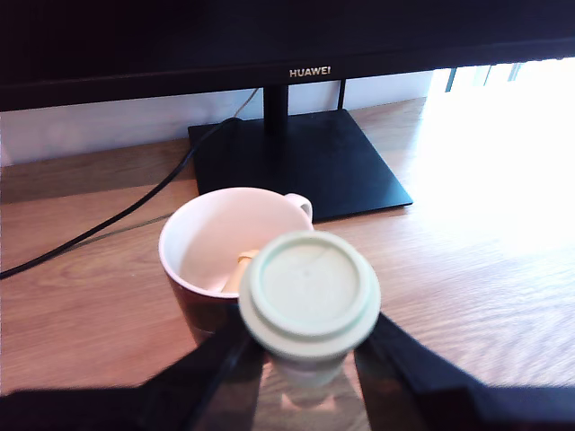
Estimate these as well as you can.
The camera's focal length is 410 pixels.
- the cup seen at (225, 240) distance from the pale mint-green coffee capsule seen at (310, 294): 6.8 in.
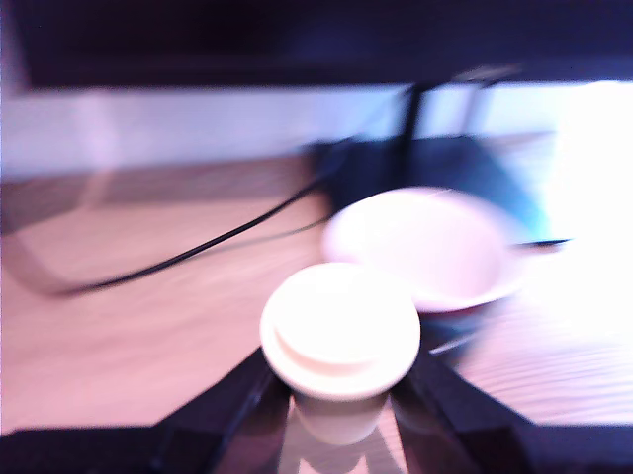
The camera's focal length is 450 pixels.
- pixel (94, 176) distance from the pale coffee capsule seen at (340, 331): 15.6 in.
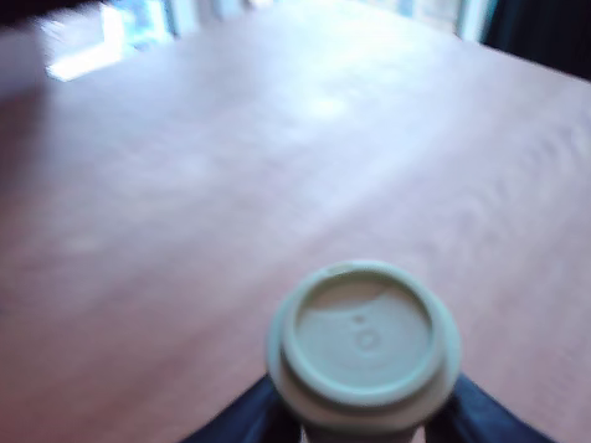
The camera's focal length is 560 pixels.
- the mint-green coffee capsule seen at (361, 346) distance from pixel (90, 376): 7.6 in.
